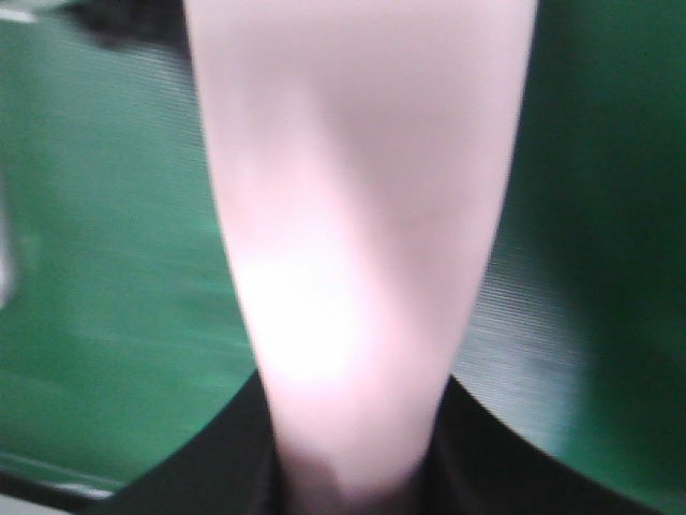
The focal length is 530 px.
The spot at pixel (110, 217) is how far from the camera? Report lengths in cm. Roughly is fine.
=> The depth is 15 centimetres.
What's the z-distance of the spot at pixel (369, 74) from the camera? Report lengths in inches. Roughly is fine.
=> I'd estimate 3 inches.
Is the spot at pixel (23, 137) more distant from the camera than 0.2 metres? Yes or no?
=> no
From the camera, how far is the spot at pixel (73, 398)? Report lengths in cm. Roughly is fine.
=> I'd say 19 centimetres.
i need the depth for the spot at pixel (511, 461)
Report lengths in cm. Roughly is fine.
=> About 7 centimetres.
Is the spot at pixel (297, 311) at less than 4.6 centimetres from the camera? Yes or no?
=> no
